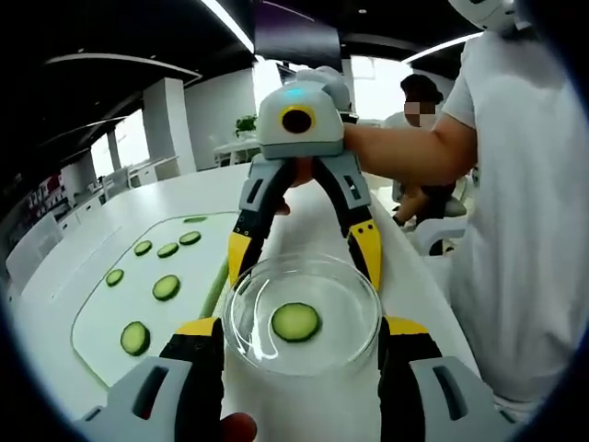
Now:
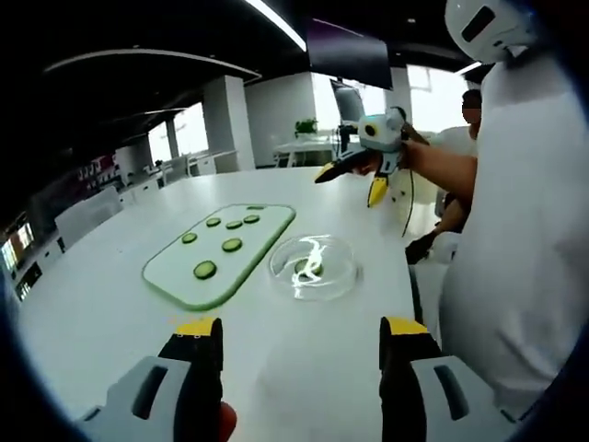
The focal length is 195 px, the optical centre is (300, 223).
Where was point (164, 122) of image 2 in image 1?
[105, 134]
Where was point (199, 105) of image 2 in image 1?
[139, 112]
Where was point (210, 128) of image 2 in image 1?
[150, 135]
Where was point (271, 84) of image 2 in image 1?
[211, 84]
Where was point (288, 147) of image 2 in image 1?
[229, 147]
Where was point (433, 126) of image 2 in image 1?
[377, 115]
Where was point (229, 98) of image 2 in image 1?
[169, 102]
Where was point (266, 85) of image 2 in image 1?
[206, 85]
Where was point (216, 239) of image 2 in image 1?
[147, 279]
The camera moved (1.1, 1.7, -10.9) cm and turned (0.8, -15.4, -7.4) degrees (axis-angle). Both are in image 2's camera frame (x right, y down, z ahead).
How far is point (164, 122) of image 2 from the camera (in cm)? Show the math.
Same point in image 1: (105, 134)
Lens distortion: too large to triangulate
Estimated depth ~ 458.4 cm
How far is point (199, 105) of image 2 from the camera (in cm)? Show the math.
Same point in image 1: (139, 112)
Lens distortion: too large to triangulate
Estimated depth ~ 403.3 cm
